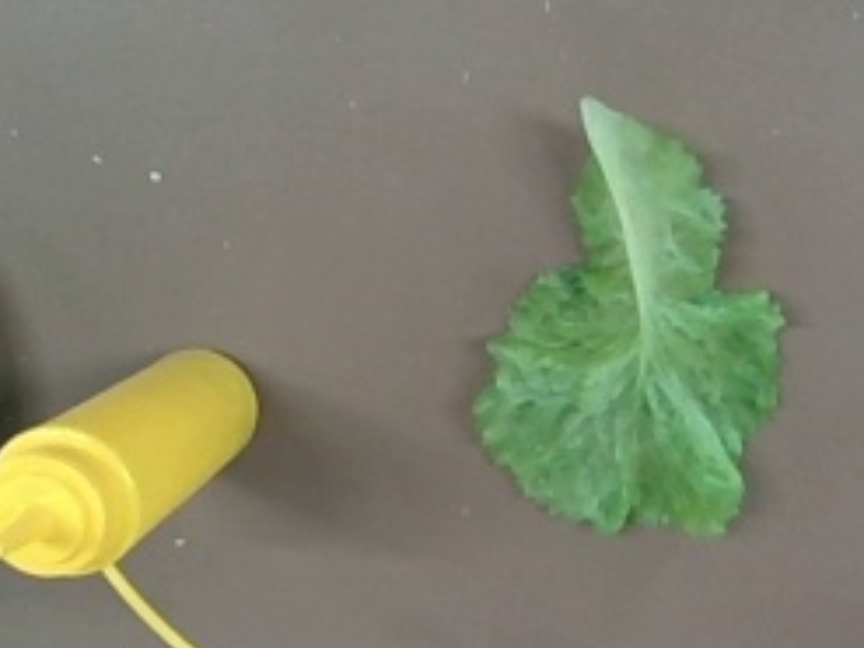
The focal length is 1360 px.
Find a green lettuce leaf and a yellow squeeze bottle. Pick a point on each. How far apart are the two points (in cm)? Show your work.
Green lettuce leaf: at (634, 376), depth: about 51.8 cm
Yellow squeeze bottle: at (92, 481), depth: about 40.1 cm
Offset across the image: about 16.6 cm
Depth offset = 51.8 - 40.1 = 11.7 cm
Total distance = sqrt(offset across the image^2 + depth offset^2) = sqrt(16.6^2 + 11.7^2) = 20.3 cm
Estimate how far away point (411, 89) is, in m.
0.509
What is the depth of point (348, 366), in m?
0.539
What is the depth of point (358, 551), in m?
0.561
